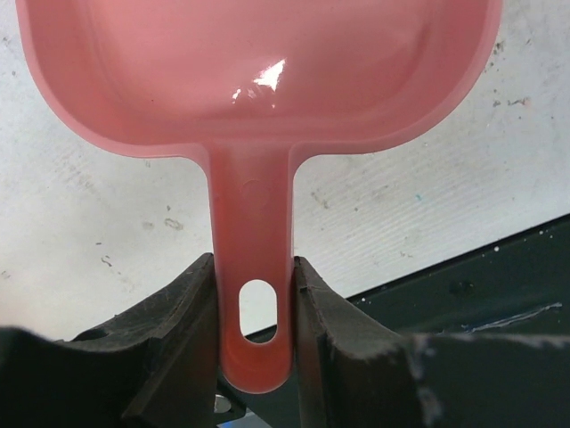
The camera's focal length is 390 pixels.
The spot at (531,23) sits 165 millimeters from the camera.
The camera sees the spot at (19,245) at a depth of 251 millimeters.
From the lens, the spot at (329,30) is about 135 millimeters away.
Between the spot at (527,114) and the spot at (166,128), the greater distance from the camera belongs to the spot at (527,114).
